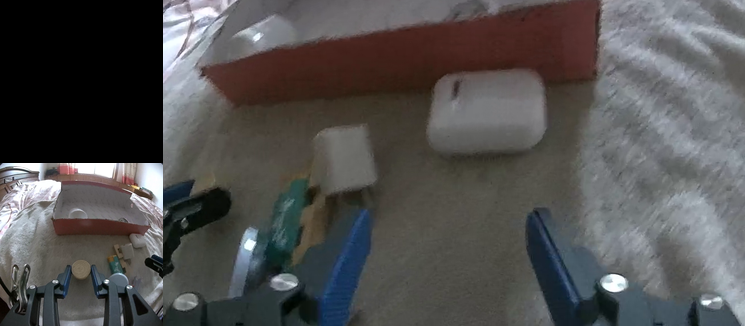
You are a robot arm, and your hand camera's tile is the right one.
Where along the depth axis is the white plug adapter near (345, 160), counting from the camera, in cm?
The depth of the white plug adapter near (345, 160) is 15.5 centimeters.

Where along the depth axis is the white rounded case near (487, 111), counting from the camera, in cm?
The depth of the white rounded case near (487, 111) is 15.6 centimeters.

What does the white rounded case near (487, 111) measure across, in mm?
The width of the white rounded case near (487, 111) is 55 millimeters.

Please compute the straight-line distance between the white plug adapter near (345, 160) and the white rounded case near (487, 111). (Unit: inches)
Measured point to point, the white plug adapter near (345, 160) and the white rounded case near (487, 111) are 2.7 inches apart.

